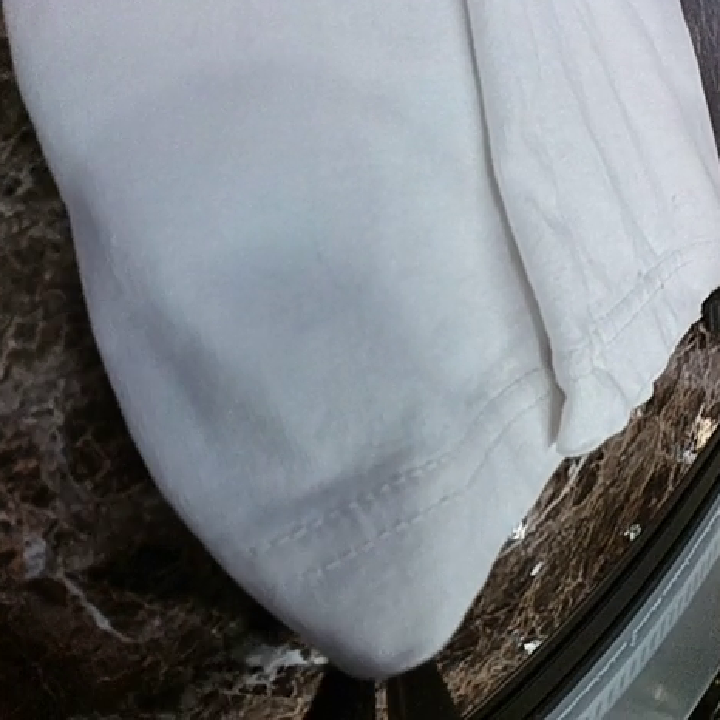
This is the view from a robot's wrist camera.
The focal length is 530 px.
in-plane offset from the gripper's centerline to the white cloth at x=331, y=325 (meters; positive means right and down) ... [-0.01, -0.06]
